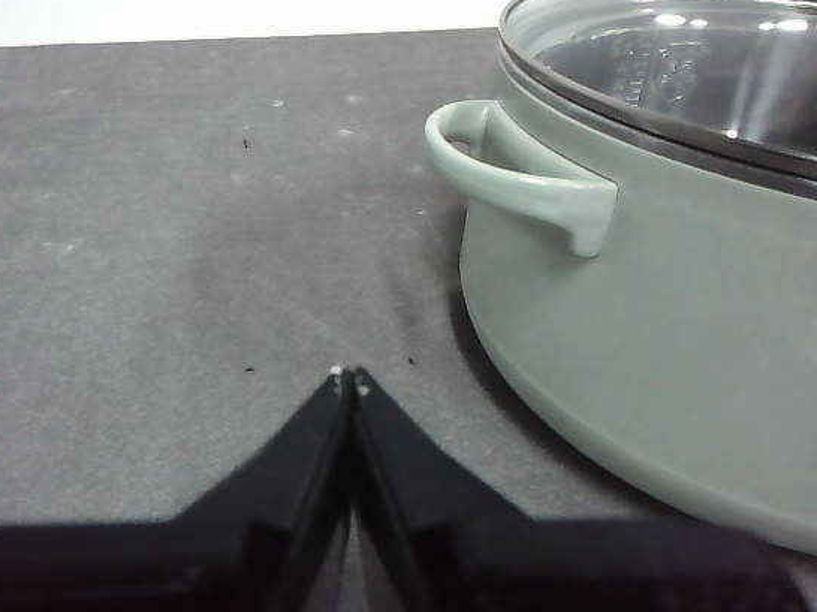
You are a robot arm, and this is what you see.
To point straight at the pot located at (635, 169), the robot's hand shifts in its camera picture up.
Centering the claw on the lid located at (692, 51) means moving it 6.3 in to the right and 1.9 in up.
In this image, the pot located at (635, 169) sits on the gripper's right.
